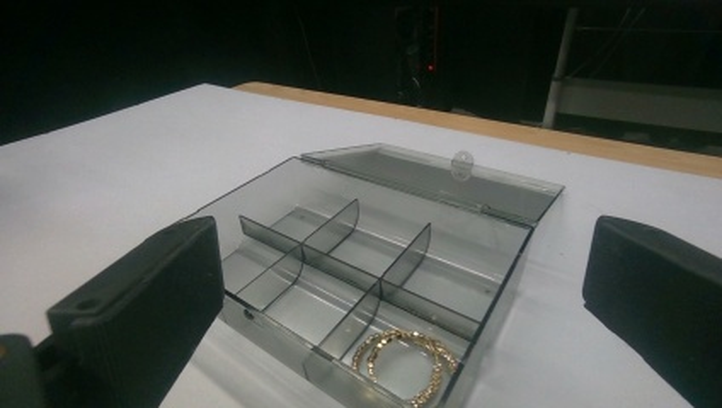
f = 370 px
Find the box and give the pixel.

column 329, row 230

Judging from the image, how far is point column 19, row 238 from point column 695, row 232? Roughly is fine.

Around 51 centimeters.

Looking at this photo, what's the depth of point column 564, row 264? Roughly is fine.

Around 24 centimeters.

